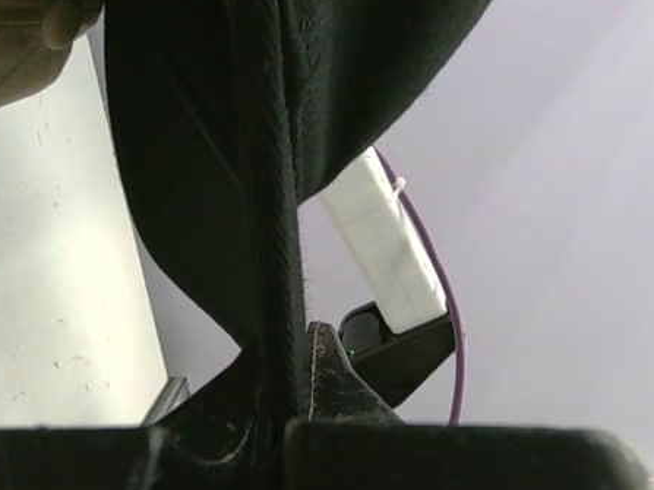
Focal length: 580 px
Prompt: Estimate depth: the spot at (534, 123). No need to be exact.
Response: 0.81 m

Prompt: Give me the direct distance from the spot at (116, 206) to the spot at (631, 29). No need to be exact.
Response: 0.73 m

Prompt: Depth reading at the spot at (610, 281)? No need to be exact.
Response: 0.87 m

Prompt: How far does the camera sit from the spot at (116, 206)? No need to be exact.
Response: 0.76 m

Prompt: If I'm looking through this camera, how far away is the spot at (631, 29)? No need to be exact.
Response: 0.78 m

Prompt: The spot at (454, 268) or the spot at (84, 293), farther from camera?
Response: The spot at (454, 268)

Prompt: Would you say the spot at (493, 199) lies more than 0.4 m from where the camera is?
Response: Yes

